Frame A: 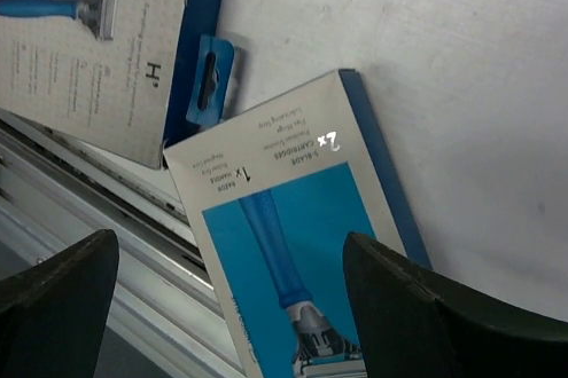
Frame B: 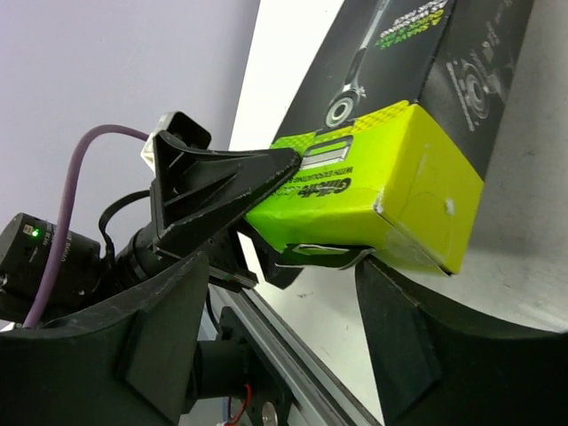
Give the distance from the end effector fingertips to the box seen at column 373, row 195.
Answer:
51 mm
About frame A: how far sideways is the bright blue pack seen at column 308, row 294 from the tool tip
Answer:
42 mm right
